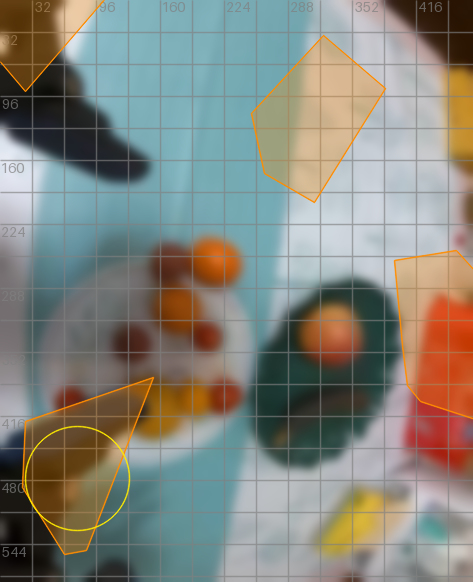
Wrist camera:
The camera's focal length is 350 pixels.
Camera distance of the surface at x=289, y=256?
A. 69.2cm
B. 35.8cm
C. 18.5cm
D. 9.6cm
B
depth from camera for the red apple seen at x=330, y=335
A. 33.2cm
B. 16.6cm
A
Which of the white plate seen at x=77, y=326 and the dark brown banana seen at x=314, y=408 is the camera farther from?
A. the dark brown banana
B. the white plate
A
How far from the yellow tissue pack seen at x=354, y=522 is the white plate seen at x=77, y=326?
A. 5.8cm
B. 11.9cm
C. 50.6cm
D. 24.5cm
C
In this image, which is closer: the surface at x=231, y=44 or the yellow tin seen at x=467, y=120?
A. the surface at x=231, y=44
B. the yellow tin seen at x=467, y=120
A
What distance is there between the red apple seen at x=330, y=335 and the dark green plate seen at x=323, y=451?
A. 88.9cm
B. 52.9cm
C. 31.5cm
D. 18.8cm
D
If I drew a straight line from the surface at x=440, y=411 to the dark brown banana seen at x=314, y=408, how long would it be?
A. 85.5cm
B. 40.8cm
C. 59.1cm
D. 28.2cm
D
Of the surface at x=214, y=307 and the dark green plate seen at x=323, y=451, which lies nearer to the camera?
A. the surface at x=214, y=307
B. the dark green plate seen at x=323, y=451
A
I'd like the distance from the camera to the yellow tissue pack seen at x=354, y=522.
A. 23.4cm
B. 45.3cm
B
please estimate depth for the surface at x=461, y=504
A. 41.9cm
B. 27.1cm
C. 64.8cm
A
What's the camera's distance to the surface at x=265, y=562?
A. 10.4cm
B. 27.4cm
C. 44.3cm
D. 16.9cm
C
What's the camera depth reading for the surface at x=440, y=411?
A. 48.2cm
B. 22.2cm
A
